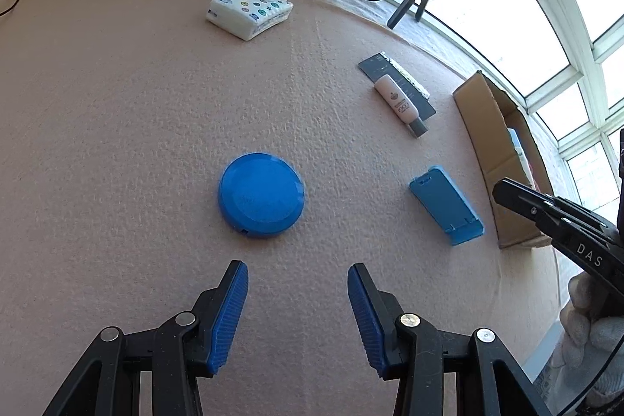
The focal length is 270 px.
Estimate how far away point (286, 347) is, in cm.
13.2
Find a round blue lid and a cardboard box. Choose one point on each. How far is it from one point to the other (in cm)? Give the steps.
Round blue lid: at (261, 195), depth ≈ 14.7 cm
Cardboard box: at (496, 145), depth ≈ 27.3 cm
Gap in the image plane ≈ 28.7 cm
Depth gap = 27.3 - 14.7 = 12.6 cm
Straight-line distance = √(gap in the image plane² + depth gap²) = √(28.7² + 12.6²) = 31.3 cm
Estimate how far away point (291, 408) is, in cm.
11.7
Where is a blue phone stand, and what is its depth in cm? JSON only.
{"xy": [446, 204], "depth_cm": 20.3}
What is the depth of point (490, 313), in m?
0.210
